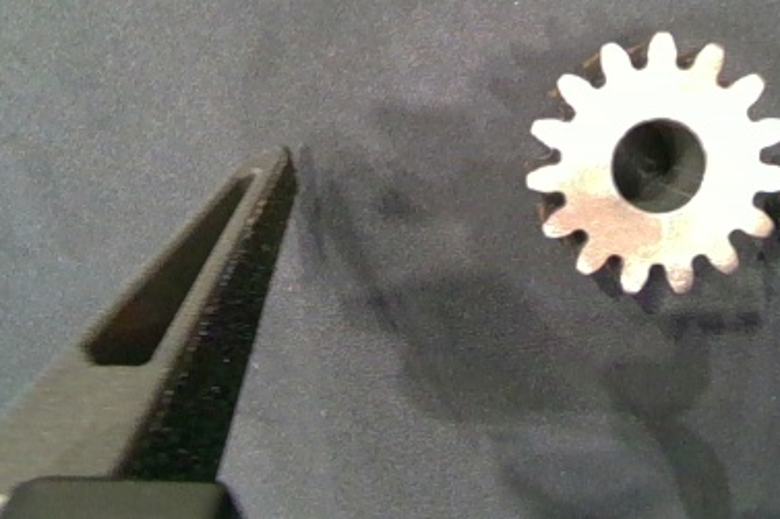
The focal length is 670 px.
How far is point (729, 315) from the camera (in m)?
0.14
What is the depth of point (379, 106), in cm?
13.3
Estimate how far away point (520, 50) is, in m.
0.13
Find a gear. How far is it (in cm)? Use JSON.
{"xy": [661, 172], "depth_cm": 12.8}
